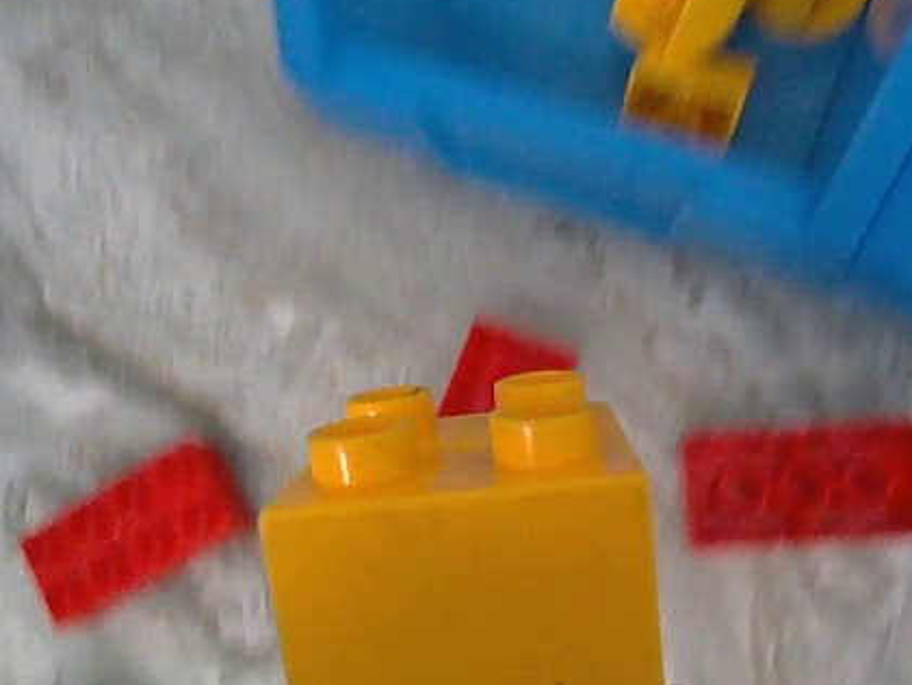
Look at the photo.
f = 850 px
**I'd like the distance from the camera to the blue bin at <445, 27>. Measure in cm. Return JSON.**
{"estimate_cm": 27.3}

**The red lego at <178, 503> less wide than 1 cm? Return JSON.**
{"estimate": false}

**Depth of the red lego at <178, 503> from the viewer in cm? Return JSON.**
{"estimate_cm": 25.0}

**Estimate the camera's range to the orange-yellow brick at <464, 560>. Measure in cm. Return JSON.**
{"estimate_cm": 6.8}

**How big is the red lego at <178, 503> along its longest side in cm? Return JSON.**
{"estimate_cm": 6.6}

